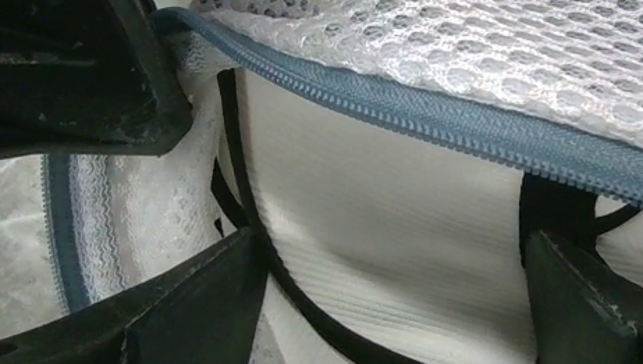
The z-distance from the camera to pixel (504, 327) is 160 mm.
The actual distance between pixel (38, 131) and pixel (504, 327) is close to 119 mm.
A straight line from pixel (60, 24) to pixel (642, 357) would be 96 mm long.
